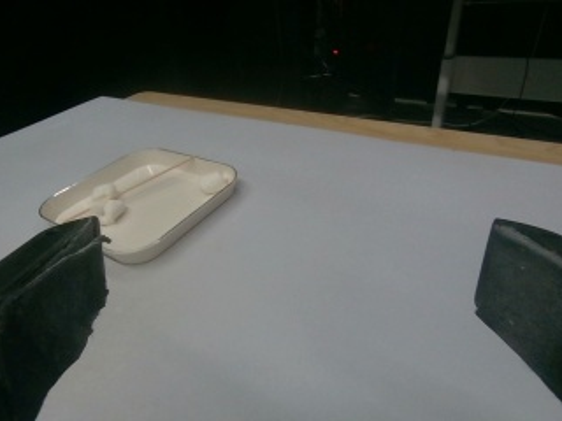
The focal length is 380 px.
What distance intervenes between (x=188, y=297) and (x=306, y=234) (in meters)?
0.11

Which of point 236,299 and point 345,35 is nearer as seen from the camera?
point 236,299

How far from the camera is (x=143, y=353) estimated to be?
22.9cm

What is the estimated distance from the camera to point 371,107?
1897 mm

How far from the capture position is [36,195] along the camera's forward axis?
0.40 meters

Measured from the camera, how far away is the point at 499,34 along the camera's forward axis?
1.47m

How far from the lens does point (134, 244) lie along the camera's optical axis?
1.029ft

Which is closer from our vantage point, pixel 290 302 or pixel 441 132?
pixel 290 302

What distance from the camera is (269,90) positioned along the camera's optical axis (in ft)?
5.62

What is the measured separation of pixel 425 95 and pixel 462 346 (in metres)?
1.67

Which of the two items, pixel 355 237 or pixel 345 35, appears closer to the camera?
pixel 355 237

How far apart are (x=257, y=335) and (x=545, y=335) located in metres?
0.18

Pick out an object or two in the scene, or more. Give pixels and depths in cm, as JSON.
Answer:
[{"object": "tray", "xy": [181, 228], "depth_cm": 30.9}]

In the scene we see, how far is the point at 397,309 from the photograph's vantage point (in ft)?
0.81

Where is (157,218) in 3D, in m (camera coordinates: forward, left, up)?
(0.342, 0.114, -0.007)

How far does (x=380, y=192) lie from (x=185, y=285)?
19.4 cm

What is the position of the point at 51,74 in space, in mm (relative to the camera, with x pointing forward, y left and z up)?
(949, 601, 358)

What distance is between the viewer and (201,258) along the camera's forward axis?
0.974ft
